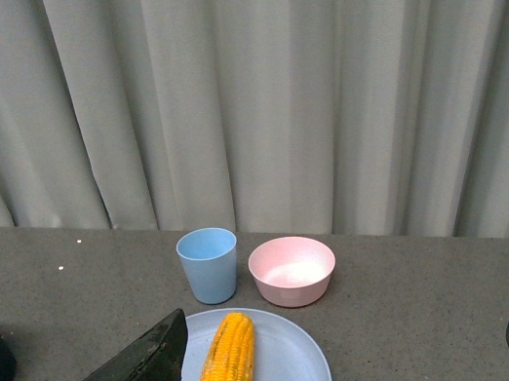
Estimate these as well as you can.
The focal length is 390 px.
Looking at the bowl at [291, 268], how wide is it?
11 cm
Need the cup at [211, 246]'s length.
10 cm
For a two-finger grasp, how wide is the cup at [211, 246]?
7 cm
